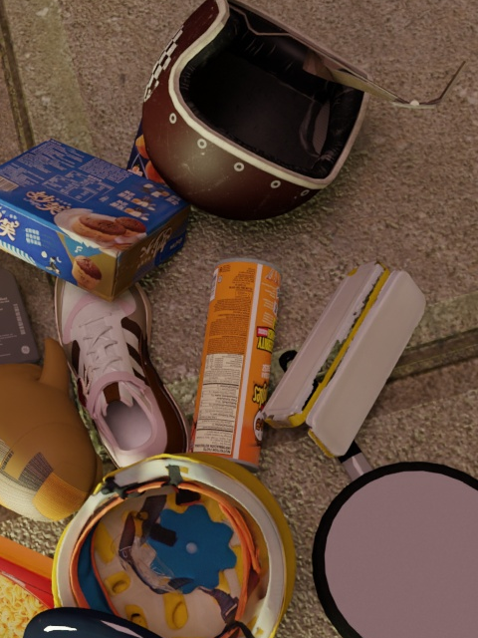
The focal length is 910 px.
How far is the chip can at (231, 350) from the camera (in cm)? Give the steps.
Edge pixels: (250, 259), (224, 457)
True size across the view ~ 21.1 cm
Size in the image = sqrt((250 - 224)**2 + (457 - 259)**2) = 200 px
Depth = focal length * true size / size in the image = 910 * 21.1 / 200 = 96.0 cm
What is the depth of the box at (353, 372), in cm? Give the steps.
Edge pixels: (404, 271), (311, 438)
True size across the view ~ 19.7 cm
Size in the image = sqrt((404 - 311)**2 + (438 - 271)**2) = 191 px
Depth = focal length * true size / size in the image = 910 * 19.7 / 191 = 93.9 cm
